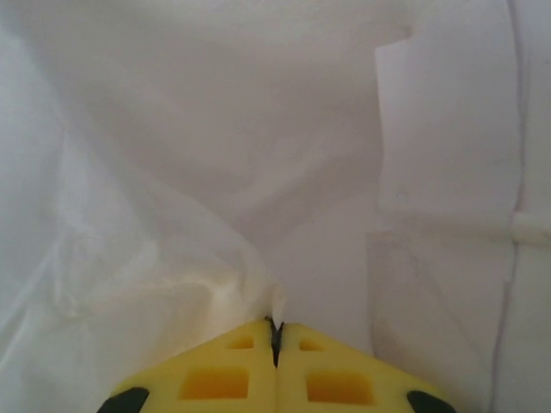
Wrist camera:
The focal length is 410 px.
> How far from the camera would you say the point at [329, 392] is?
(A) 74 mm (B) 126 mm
A
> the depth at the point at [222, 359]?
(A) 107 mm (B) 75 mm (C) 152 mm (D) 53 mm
B
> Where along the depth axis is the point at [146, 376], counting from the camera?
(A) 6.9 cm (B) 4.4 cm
A
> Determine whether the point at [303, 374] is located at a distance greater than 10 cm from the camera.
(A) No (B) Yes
A
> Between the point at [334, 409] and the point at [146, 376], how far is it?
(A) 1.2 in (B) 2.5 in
A
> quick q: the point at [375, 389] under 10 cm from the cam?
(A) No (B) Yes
B
